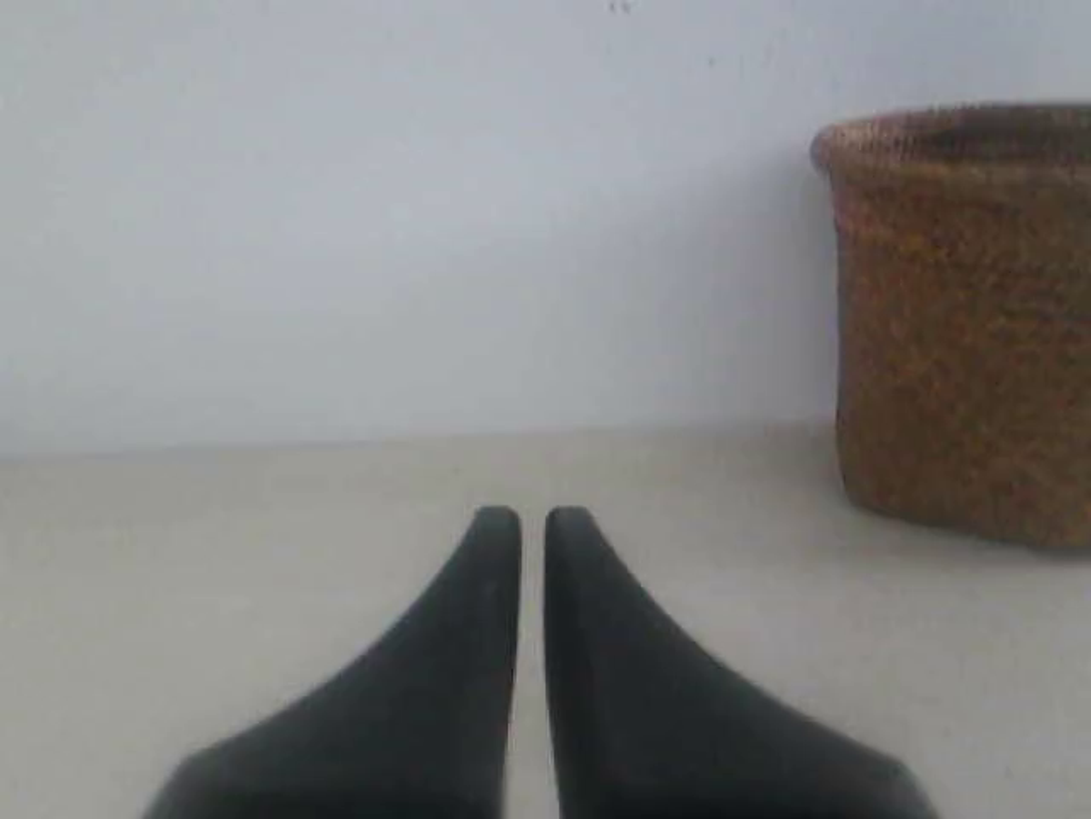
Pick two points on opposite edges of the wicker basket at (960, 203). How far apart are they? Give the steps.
True size: about 27.8 cm
Edges: (951, 110), (951, 526)
Size in the image = 526 - 110 = 416 px
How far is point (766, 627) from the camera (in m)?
0.439
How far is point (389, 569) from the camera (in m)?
0.522
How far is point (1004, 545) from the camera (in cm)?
49.2
